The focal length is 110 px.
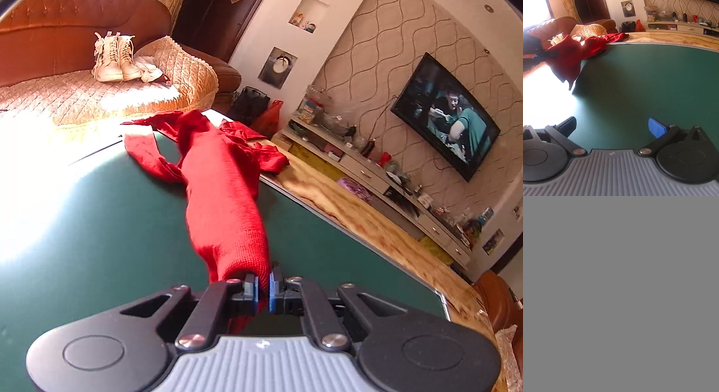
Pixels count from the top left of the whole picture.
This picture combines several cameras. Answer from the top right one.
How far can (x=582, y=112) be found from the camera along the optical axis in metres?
0.234

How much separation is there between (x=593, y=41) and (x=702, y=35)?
1.803 metres

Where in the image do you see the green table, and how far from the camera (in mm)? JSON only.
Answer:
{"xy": [642, 82], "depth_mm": 264}

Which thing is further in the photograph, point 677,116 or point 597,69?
point 597,69

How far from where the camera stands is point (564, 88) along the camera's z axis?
1.029 feet

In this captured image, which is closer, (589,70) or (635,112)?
(635,112)

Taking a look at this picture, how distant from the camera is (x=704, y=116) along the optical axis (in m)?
0.165

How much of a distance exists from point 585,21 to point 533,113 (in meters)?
2.804

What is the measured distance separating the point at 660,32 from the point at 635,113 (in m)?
0.634

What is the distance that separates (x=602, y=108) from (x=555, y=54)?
6.69 inches

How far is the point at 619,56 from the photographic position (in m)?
0.393

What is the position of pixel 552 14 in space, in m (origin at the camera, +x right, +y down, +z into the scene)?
(-1.371, -1.699, 1.483)

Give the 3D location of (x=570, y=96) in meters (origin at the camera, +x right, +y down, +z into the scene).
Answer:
(-0.135, -0.003, 0.280)

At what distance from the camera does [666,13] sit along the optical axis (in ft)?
4.521

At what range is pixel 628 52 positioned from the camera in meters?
0.402

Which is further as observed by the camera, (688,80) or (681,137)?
(688,80)

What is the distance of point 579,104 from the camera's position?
0.252 m

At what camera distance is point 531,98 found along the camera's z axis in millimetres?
322

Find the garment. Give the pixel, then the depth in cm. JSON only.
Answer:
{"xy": [566, 60], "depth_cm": 25.7}
